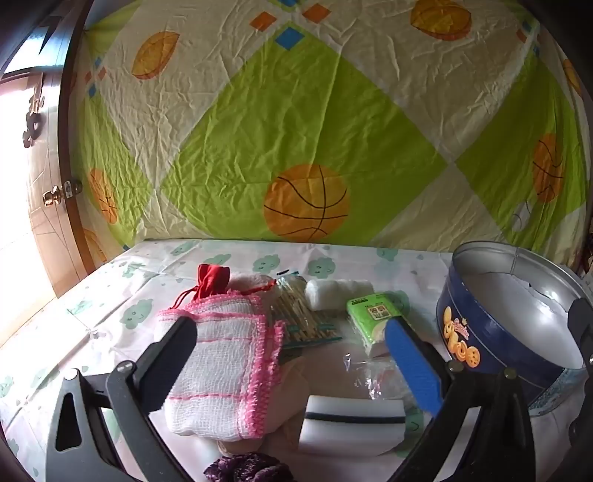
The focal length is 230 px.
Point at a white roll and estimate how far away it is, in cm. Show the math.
Location: (322, 293)
Opposite edges: (339, 279), (339, 309)
Span in pixels = 309 - 279 = 30 px
Actual span ~ 3.3 cm
Distance = focal length * actual span / span in pixels = 230 * 3.3 / 30 = 25.3 cm
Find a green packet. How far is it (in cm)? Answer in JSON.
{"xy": [369, 312], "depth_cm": 21.4}
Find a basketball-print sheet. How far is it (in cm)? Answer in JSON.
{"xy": [412, 124], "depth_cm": 26.6}
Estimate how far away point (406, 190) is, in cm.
33.0
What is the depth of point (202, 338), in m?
0.154
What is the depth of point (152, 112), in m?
0.333
